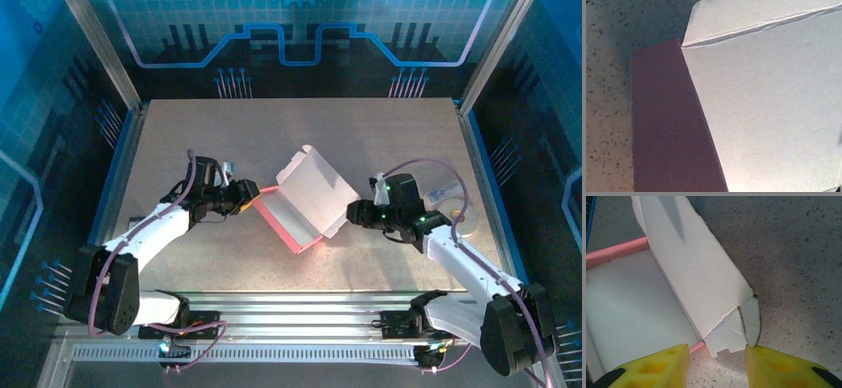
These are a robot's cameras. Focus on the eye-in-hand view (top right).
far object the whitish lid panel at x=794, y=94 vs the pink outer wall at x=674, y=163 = The whitish lid panel.
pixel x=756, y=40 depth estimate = 0.19 m.
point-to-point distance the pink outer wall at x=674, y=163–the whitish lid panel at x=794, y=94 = 0.14 m.
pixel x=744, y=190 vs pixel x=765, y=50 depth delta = 0.07 m.
